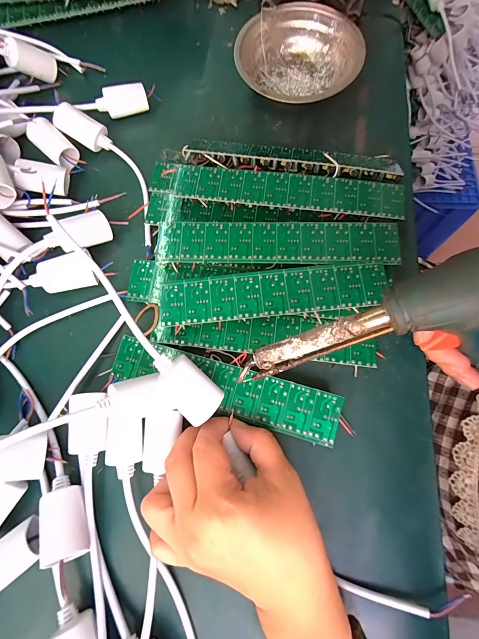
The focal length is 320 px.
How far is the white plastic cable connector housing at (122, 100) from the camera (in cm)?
34.3
